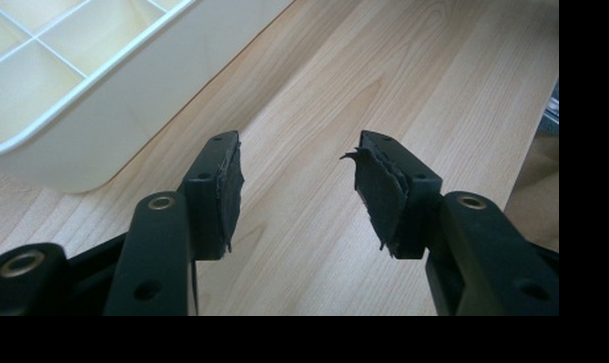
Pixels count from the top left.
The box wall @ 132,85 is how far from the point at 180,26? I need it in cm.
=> Between the point at 180,26 and the box wall @ 132,85, the distance is 4 centimetres.
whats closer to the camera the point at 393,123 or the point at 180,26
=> Weighing the point at 393,123 against the point at 180,26 for camera distance, the nearer is the point at 180,26.
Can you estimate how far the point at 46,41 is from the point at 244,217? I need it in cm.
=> The distance from the point at 244,217 to the point at 46,41 is 14 centimetres.
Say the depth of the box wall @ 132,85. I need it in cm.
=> Relative to the camera, the box wall @ 132,85 sits at a depth of 13 centimetres.
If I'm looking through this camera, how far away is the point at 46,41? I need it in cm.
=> The estimated depth of the point at 46,41 from the camera is 15 centimetres.
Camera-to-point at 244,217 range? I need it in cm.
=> The depth of the point at 244,217 is 18 centimetres.
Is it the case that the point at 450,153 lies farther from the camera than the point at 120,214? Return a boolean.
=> true
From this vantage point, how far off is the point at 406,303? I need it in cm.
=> Relative to the camera, the point at 406,303 sits at a depth of 17 centimetres.
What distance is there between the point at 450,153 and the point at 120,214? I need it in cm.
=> The point at 450,153 and the point at 120,214 are 22 centimetres apart.
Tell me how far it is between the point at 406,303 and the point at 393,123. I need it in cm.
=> Measured in 3D, the distance from the point at 406,303 to the point at 393,123 is 12 centimetres.
